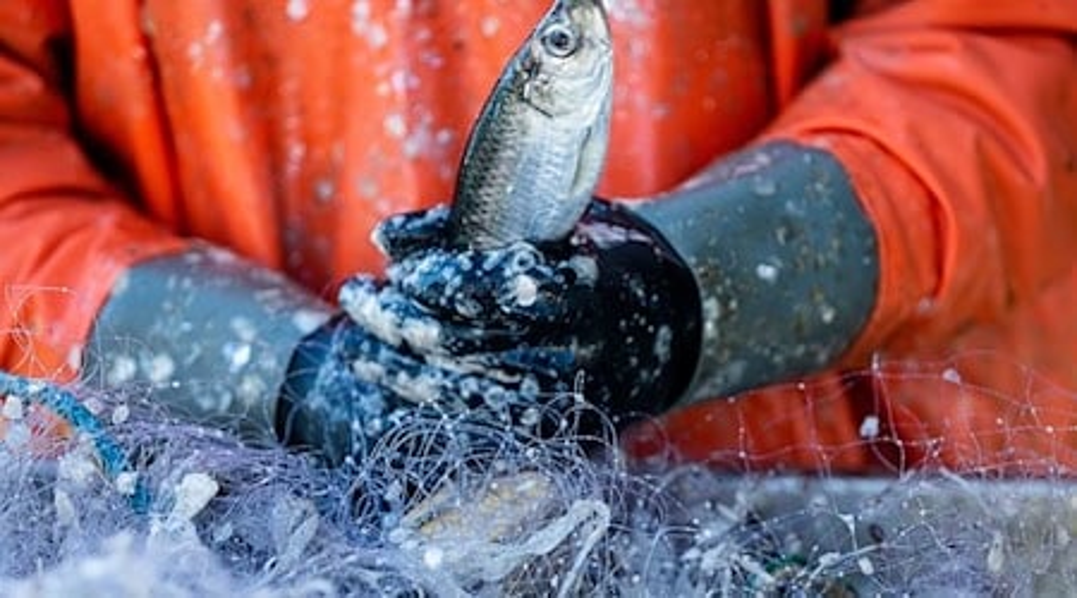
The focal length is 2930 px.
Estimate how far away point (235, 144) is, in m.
1.35
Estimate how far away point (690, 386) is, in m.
1.25
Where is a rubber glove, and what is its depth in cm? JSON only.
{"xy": [647, 288], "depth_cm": 120.0}
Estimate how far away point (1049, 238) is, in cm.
139.5
